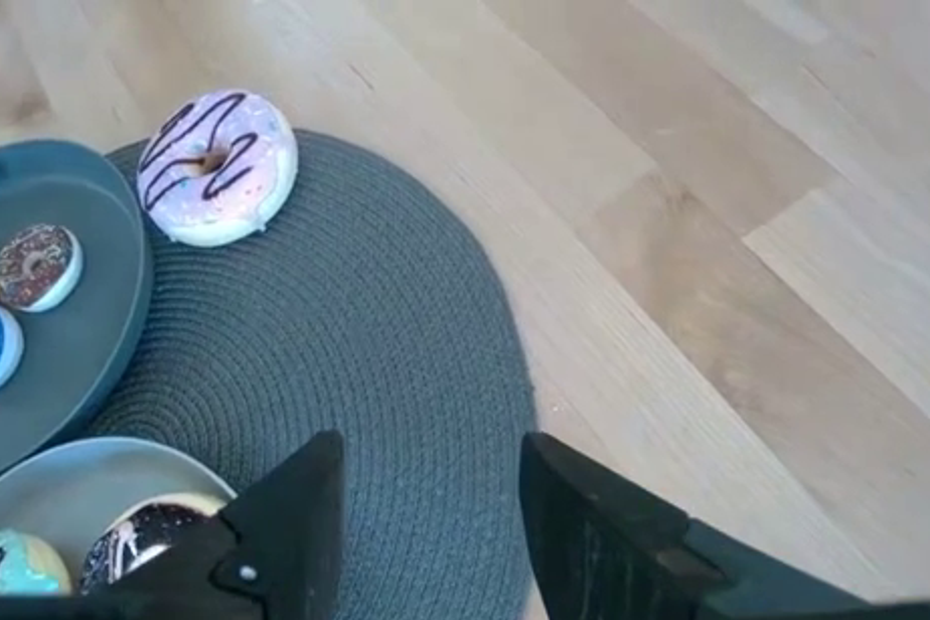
> To bring the pink-iced donut to the middle of the view, should the viewport pan left or right?
left
> If a pan meant to centre the pink-iced donut went the right way but far too far, which edge of the view would the pink-iced donut drift toward, right or left?
right
